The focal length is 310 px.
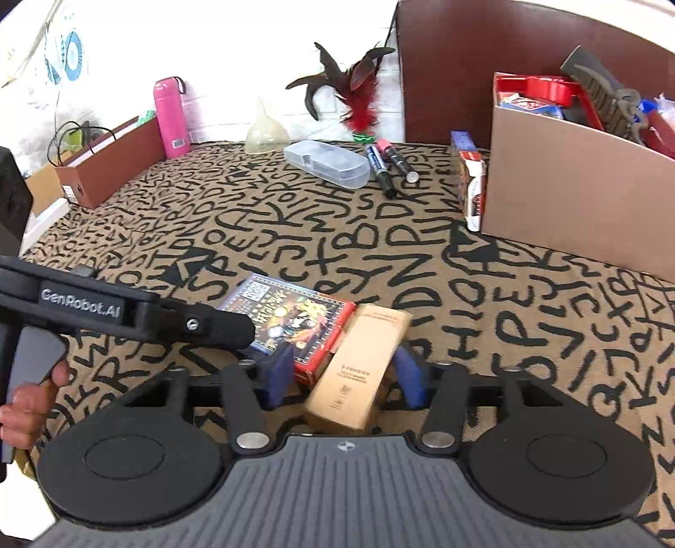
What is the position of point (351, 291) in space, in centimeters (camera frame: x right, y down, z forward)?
(0.4, 1.2, 23.9)

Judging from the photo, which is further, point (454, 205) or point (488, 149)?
point (488, 149)

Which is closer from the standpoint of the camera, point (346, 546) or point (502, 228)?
point (346, 546)

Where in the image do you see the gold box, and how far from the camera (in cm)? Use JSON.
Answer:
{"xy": [358, 371], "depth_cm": 14.2}

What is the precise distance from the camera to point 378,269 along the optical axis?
9.88 inches

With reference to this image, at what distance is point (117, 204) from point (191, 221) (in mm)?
266

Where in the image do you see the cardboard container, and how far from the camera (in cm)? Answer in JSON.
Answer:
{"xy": [577, 202], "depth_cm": 20.1}

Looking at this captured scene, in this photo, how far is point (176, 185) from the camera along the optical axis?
0.464m

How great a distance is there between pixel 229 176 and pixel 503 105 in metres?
0.381

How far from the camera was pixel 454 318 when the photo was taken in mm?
203

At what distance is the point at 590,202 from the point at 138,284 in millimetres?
421

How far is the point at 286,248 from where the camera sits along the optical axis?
287 mm

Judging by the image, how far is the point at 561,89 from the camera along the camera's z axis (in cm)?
19.9

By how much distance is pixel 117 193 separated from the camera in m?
0.511

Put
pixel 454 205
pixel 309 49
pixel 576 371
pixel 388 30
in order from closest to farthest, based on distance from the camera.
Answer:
pixel 576 371, pixel 454 205, pixel 388 30, pixel 309 49

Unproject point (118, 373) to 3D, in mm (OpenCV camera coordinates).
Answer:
(-177, 77, 191)

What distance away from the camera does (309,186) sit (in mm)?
375

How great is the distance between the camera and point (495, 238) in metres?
0.262

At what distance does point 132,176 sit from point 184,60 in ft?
0.958
